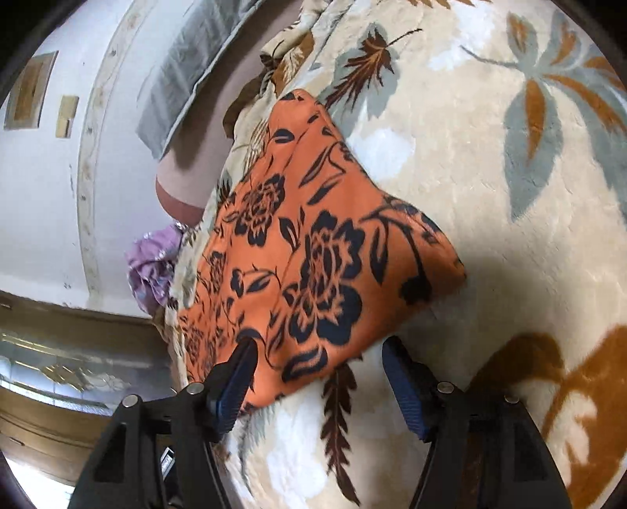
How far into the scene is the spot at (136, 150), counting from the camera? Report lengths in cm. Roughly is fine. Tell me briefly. The depth of the spot at (136, 150) is 60 cm.
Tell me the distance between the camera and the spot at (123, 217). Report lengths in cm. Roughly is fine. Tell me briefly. The depth of the spot at (123, 217) is 76 cm.
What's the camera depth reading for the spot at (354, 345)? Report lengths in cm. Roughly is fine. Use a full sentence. The spot at (354, 345) lies at roughly 10 cm from the camera.
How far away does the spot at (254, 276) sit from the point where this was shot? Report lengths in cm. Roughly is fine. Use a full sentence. In this image, the depth of the spot at (254, 276) is roughly 20 cm.
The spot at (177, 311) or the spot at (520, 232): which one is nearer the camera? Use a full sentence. Between the spot at (520, 232) and the spot at (177, 311), the nearer to the camera turns out to be the spot at (520, 232).
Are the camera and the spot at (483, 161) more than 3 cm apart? yes
